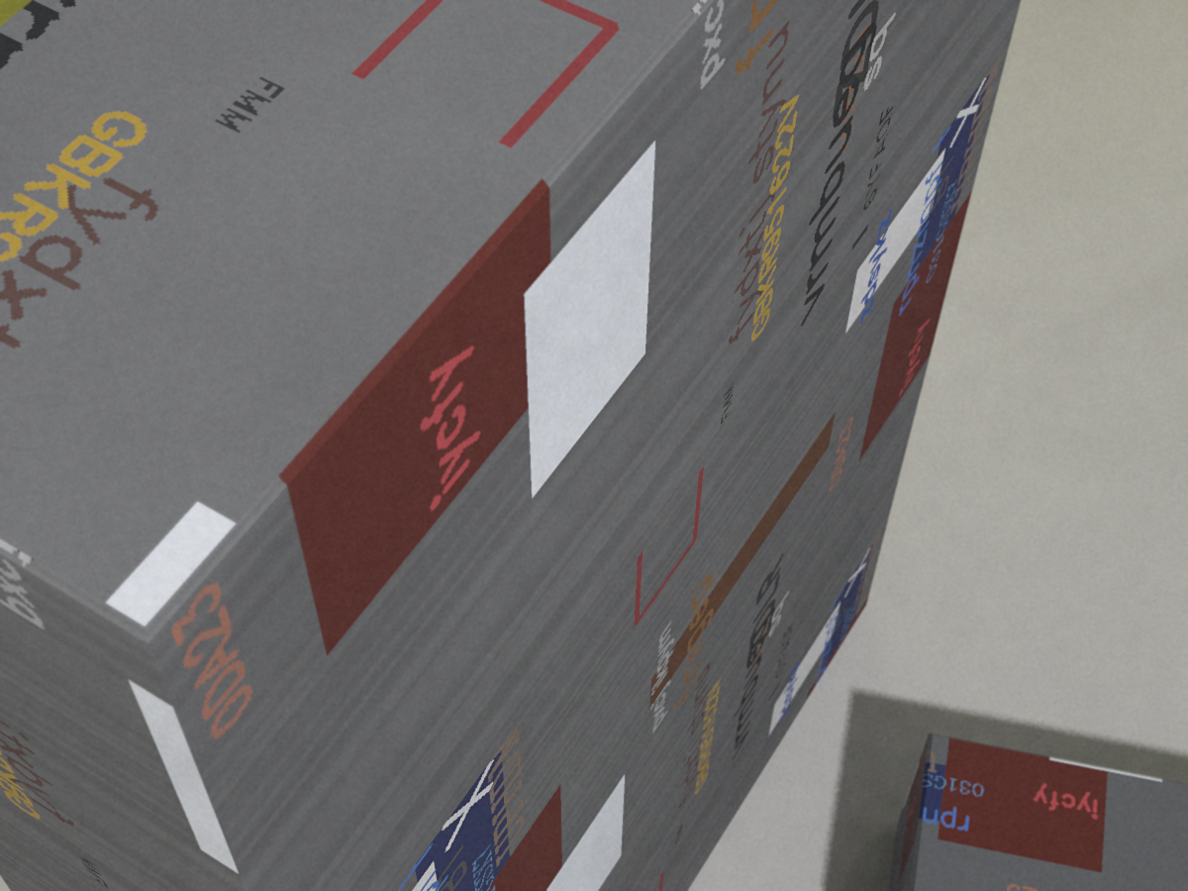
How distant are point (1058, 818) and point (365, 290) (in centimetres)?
26.7

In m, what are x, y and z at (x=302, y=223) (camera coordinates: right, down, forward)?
(-0.026, -0.020, 0.162)

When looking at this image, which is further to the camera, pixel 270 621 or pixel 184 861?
pixel 184 861

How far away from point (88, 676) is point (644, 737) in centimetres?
16.3

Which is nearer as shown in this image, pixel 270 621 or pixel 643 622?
pixel 270 621

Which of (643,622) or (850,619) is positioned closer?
(643,622)

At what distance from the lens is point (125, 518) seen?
0.144m

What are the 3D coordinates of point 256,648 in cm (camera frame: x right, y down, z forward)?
(-2.9, 1.7, 15.5)

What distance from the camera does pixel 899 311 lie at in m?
0.331

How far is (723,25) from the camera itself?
18.6 centimetres

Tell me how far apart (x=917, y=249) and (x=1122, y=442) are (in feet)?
0.653

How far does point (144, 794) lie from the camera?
17.3 cm

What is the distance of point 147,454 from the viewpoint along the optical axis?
0.147 meters

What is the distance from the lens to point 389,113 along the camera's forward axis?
17.0 centimetres

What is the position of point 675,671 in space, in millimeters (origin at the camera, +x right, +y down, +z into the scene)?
(14, 38, 304)

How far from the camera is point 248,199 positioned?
0.536ft

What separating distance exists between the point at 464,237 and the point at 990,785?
259 mm

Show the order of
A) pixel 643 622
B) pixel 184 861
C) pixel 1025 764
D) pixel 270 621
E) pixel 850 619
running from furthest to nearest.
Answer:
pixel 850 619, pixel 1025 764, pixel 643 622, pixel 184 861, pixel 270 621

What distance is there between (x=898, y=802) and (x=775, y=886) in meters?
0.037

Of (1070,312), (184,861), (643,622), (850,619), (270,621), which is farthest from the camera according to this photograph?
(1070,312)

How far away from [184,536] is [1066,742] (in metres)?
0.342

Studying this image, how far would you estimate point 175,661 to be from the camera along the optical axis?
143 mm

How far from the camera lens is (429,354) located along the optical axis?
0.159 m
